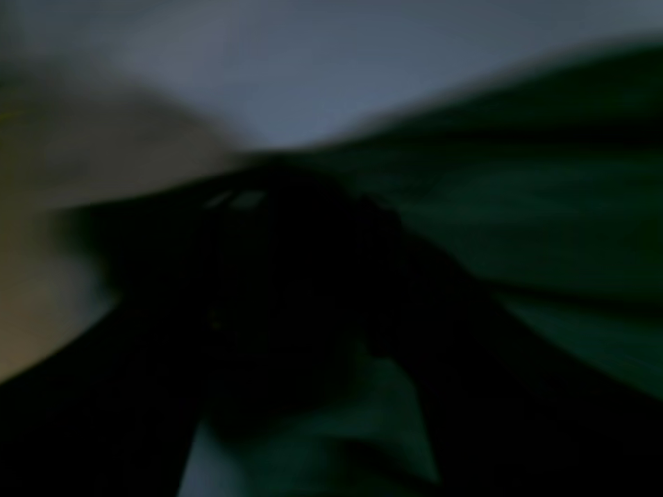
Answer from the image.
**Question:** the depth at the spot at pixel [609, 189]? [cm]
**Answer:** 14 cm.

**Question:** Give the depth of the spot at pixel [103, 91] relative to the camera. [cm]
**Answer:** 15 cm.

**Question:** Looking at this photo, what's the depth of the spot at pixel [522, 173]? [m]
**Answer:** 0.14 m.

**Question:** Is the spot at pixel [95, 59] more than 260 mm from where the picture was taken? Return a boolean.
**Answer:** False

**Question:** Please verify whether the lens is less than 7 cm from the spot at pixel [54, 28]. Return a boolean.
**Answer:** False

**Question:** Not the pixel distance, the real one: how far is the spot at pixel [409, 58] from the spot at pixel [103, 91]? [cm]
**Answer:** 12 cm.

